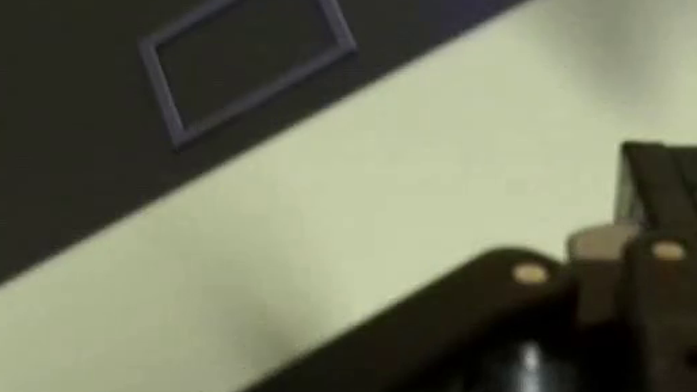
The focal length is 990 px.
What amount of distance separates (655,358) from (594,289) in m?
0.03

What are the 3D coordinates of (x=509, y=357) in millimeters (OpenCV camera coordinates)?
(18, 18, 113)

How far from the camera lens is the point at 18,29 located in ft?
1.52

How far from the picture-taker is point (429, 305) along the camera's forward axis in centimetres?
11.4

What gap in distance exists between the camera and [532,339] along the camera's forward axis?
0.376 ft

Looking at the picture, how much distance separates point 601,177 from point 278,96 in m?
0.20

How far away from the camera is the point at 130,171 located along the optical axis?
42.7 cm

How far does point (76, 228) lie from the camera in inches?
17.06

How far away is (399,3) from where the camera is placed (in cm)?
39.0

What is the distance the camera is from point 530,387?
121 mm

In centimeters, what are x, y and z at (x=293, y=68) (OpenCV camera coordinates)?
(-2.2, -5.2, 40.4)

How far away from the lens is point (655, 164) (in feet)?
0.49

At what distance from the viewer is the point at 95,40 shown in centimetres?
44.6

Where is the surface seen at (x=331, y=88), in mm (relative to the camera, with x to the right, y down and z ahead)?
(-6, -43, 394)

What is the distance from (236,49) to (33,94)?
101mm
